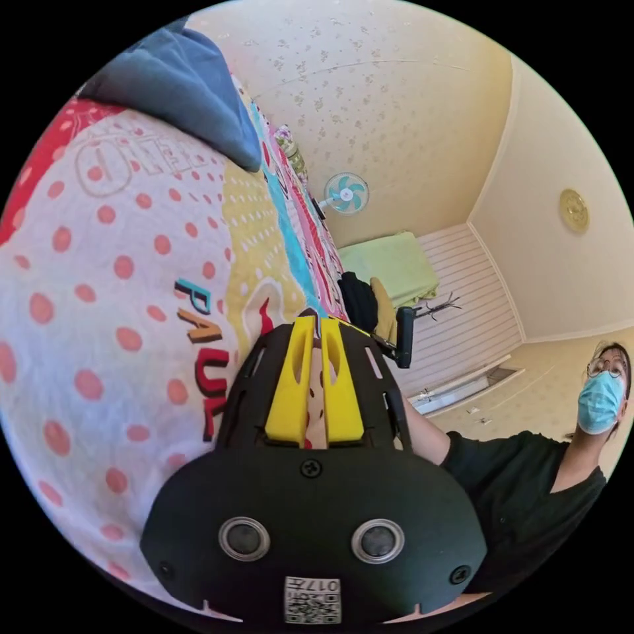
Operator: depth of point (470,428)
Round it.
Robot: 1.0 m
Operator: Kindly provide the distance between point (238,300) and point (442,305). Round it.
Robot: 2.8 m
Operator: is point (442,305) behind point (233,199) depth-wise
Write 1 for yes and 0 for no.
Robot: 1
Operator: How distant is point (371,235) from point (473,347)? Round it.
Robot: 2.1 m
Operator: checking depth order, point (238,300) or point (381,251) nearer the camera?
Robot: Point (238,300)
